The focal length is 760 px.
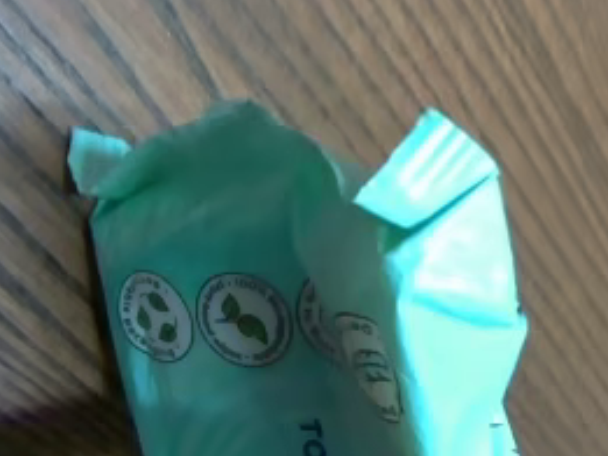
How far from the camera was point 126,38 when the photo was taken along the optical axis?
12.9cm

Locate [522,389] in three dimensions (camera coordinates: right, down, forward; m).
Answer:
(0.067, 0.050, 0.223)

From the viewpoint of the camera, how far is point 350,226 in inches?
3.48

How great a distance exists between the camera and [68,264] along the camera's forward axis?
125mm

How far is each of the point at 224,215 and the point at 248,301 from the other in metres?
0.012

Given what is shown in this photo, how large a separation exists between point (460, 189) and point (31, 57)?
6.9cm

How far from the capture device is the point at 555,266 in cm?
23.3

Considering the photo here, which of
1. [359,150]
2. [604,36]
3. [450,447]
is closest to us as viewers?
[450,447]

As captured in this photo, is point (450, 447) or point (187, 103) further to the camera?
point (187, 103)

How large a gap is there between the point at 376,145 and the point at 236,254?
7.5 centimetres

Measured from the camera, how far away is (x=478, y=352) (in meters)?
0.089

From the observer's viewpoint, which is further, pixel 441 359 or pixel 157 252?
pixel 157 252

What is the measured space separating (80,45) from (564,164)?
16.1 centimetres

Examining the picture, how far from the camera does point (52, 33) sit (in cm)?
12.1

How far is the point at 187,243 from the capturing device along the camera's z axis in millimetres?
109

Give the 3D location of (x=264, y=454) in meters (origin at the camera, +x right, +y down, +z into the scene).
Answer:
(-0.005, 0.032, 0.106)

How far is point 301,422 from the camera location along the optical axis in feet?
0.335

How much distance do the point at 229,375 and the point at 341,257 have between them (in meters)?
0.029

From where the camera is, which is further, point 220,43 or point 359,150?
point 359,150

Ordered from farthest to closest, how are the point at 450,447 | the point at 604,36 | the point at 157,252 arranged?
the point at 604,36
the point at 157,252
the point at 450,447

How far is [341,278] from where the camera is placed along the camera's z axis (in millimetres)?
90

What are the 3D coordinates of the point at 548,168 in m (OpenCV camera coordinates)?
(0.076, -0.019, 0.227)

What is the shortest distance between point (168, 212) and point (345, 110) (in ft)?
0.209
